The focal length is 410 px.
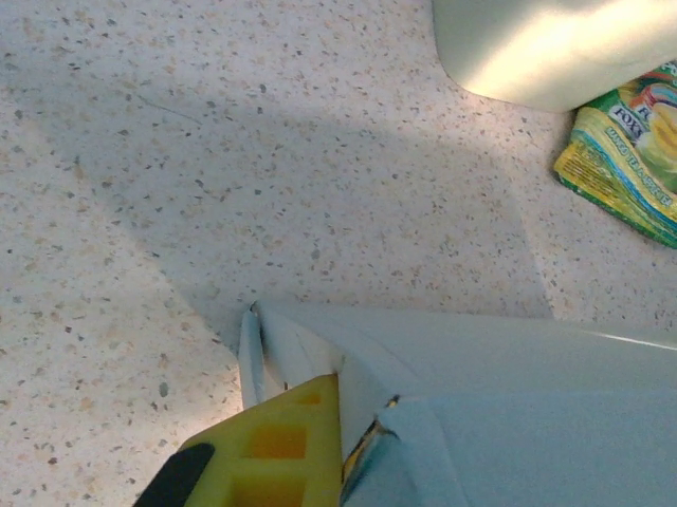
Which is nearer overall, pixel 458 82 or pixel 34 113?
pixel 34 113

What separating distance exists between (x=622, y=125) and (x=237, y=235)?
251 mm

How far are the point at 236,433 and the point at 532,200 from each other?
24.1cm

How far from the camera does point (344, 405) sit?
3.01 inches

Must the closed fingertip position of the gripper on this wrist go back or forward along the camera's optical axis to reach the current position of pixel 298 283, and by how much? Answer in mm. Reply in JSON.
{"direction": "forward", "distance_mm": 96}

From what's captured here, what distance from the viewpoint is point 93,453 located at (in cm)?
14.9

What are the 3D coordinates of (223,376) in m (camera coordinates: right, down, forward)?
(-0.048, 0.051, 0.170)

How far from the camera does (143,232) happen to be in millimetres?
167

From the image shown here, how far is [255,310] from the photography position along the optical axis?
178 mm

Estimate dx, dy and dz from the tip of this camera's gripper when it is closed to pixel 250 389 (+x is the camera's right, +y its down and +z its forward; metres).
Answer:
(-0.037, 0.021, 0.074)

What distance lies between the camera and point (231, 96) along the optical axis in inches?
7.52

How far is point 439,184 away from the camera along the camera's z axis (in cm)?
22.9

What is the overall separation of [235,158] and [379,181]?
74 millimetres

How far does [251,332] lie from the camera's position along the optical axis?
17.3 cm

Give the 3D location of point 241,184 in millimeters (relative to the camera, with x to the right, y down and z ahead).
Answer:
(-44, -31, 186)

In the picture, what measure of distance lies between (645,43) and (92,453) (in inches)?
11.97

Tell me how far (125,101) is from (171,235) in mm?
60

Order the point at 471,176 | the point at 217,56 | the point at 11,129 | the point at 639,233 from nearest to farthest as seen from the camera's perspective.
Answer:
the point at 11,129, the point at 217,56, the point at 471,176, the point at 639,233

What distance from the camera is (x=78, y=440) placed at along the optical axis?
0.15 m

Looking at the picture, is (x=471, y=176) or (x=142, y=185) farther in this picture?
(x=471, y=176)

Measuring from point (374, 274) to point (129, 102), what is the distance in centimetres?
13.4

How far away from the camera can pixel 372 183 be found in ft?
0.70

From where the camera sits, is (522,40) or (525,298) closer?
(522,40)

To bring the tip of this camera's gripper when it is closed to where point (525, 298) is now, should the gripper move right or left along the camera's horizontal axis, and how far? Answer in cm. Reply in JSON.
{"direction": "right", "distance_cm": 10.8}

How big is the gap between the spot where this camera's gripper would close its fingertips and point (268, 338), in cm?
7.9

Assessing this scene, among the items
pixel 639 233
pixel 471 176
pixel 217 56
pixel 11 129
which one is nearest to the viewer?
pixel 11 129

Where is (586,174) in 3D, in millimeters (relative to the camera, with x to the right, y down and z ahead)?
(161, -51, 265)
